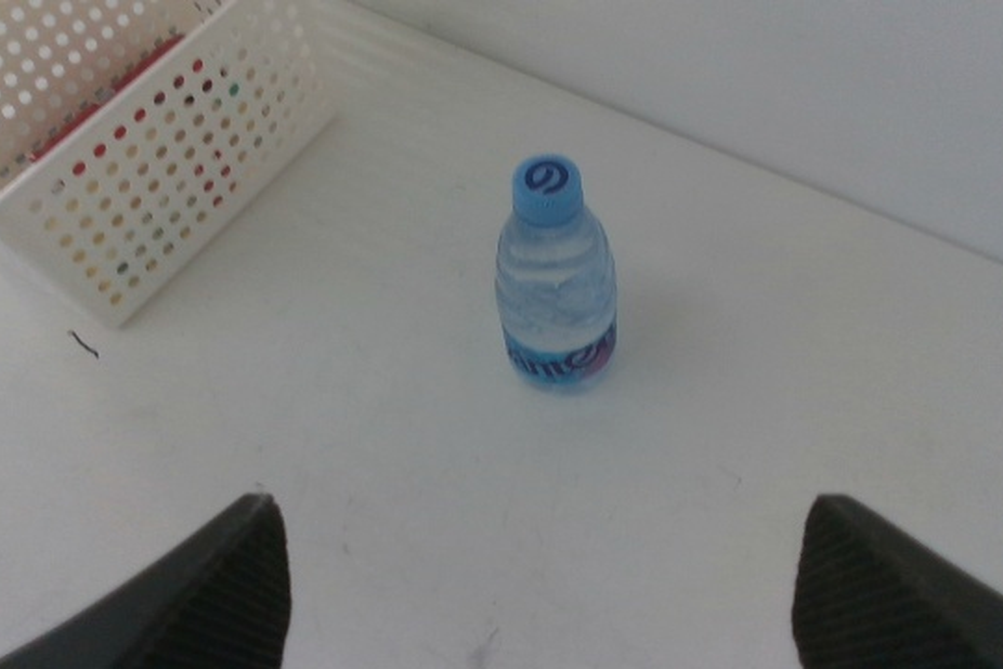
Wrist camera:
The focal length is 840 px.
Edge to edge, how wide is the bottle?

60 mm

